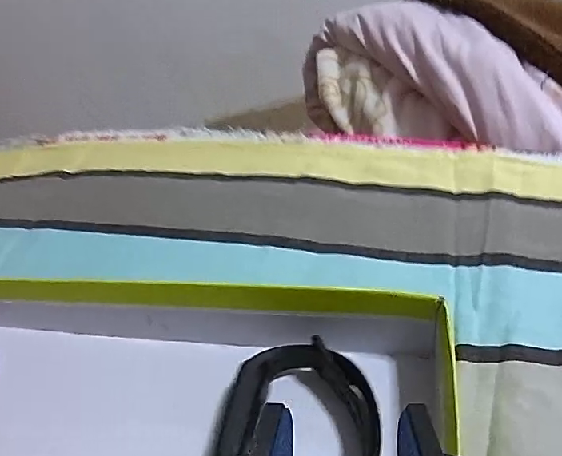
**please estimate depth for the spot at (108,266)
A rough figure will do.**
0.26 meters

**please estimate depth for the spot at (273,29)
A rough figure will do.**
1.19 meters

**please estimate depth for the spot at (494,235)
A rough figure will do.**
0.23 meters

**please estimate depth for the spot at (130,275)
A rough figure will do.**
0.25 meters

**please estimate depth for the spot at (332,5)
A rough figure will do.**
1.18 meters

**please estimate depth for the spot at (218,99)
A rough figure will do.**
1.28 meters

